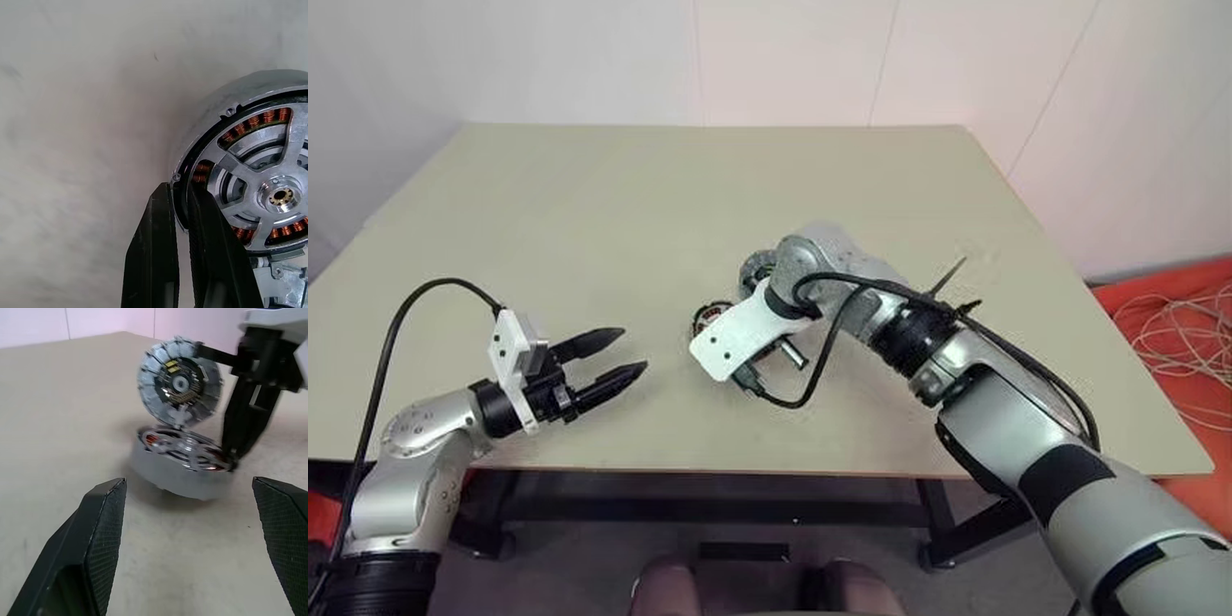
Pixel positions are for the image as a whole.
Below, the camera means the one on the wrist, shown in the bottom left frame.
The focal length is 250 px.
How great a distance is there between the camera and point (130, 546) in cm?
17.9

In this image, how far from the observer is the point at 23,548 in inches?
6.88

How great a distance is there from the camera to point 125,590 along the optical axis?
15.3 centimetres

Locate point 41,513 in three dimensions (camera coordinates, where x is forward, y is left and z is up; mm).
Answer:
(200, 88, -41)

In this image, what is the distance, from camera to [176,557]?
172 mm

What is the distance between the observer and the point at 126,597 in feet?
0.490

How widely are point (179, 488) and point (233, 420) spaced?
2.90 inches

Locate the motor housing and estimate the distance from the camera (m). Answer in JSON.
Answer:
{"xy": [175, 477], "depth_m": 0.189}

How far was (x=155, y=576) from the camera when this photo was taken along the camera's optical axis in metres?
0.161

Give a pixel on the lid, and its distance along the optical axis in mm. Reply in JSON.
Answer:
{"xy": [178, 375], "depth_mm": 223}

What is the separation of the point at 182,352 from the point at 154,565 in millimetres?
172

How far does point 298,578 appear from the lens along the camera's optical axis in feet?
0.224

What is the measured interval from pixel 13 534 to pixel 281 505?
0.181 meters

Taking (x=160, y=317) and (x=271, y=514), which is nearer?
(x=271, y=514)

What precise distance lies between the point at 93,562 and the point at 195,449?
16.1cm

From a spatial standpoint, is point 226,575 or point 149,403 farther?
point 149,403

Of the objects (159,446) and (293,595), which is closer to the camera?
(293,595)

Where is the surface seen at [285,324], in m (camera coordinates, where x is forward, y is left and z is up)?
(0.140, -0.076, 0.079)

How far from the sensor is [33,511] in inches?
7.94
